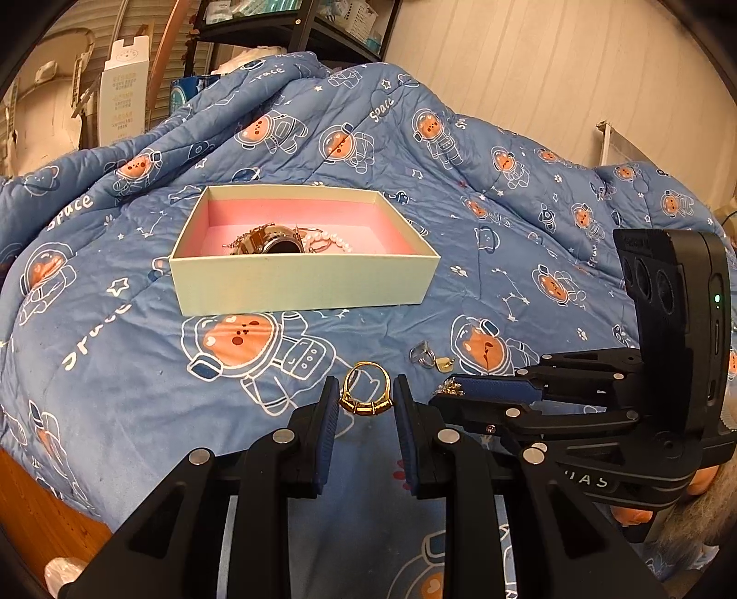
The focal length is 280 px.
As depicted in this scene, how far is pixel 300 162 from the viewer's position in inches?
16.25

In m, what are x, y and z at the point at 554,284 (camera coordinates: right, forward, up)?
(0.288, 0.368, 0.040)

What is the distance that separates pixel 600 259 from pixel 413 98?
55.4 cm

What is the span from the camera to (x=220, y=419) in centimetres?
12.8

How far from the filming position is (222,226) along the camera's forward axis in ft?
0.91

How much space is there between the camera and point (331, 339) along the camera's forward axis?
0.19 metres

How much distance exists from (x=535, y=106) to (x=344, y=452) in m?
1.57

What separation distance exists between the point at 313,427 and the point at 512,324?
255mm

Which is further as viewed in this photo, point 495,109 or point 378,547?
point 495,109

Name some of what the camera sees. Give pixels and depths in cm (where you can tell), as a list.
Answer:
- gold ring (365, 395)
- watch (270, 242): 20.2 cm
- pearl bracelet (330, 242)
- blue quilt (484, 221)
- open box (300, 281): 19.1 cm

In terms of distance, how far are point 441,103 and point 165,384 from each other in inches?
26.79

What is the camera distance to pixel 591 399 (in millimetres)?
123

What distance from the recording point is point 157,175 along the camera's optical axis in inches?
11.16

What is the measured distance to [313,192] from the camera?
0.29m

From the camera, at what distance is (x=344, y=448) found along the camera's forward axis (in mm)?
137

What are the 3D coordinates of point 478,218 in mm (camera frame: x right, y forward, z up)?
(214, 496, 178)

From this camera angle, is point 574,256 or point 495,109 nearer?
point 574,256

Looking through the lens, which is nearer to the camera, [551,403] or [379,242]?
[551,403]
